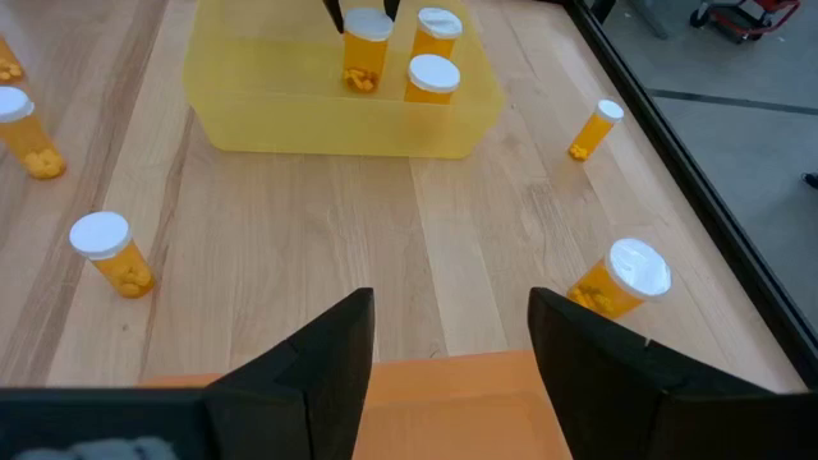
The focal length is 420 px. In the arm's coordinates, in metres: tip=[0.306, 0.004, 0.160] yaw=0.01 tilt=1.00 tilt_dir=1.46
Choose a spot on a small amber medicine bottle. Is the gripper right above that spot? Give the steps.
Small amber medicine bottle: at (100, 238)
Going straight down, the gripper lands at: (375, 430)
Offset right in the picture ≈ -0.157 m
Offset up in the picture ≈ 0.076 m
Picture right, in the arm's axes = (cos(yaw), sin(yaw)) = (cos(0.01), sin(0.01)) = (1.000, 0.010)
Picture up, in the arm's axes = (-sin(yaw), cos(yaw)) = (-0.010, 1.000)
Move = offset right × picture right + offset up × picture up = -0.157 × (1.000, 0.010) + 0.076 × (-0.010, 1.000) = (-0.158, 0.074) m
New position = tip + move = (0.306, 0.004) + (-0.158, 0.074) = (0.148, 0.078) m
Distance to move = √((-0.158)² + 0.074²) = 0.174 m
Lined up (within 0.02 m)? 0.174 ≥ 0.02, so no
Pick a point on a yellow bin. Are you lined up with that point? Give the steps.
Yellow bin: at (274, 102)
Going straight down, the gripper lands at: (375, 430)
Offset right in the picture ≈ -0.093 m
Offset up in the picture ≈ 0.206 m
Picture right, in the arm's axes = (cos(yaw), sin(yaw)) = (cos(0.01), sin(0.01)) = (1.000, 0.010)
Picture up, in the arm's axes = (-sin(yaw), cos(yaw)) = (-0.010, 1.000)
Move = offset right × picture right + offset up × picture up = -0.093 × (1.000, 0.010) + 0.206 × (-0.010, 1.000) = (-0.095, 0.205) m
New position = tip + move = (0.306, 0.004) + (-0.095, 0.205) = (0.211, 0.209) m
Distance to move = √((-0.095)² + 0.205²) = 0.226 m
Lined up (within 0.02 m)? 0.226 ≥ 0.02, so no
